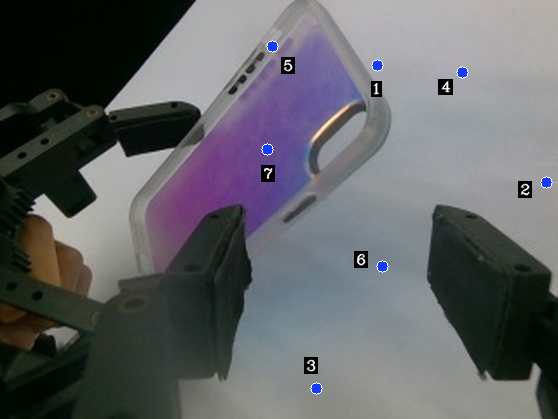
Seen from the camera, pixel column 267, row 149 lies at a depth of one hundred fifty-one millimetres.
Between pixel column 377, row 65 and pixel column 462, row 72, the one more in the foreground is pixel column 462, row 72.
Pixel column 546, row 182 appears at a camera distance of one hundred seventy-two millimetres.
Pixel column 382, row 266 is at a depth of one hundred ninety-seven millimetres.
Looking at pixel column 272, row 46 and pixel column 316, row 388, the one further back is pixel column 316, row 388.
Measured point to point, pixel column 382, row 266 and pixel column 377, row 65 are one hundred fifty millimetres apart.
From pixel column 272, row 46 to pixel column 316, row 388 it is one hundred sixty millimetres.
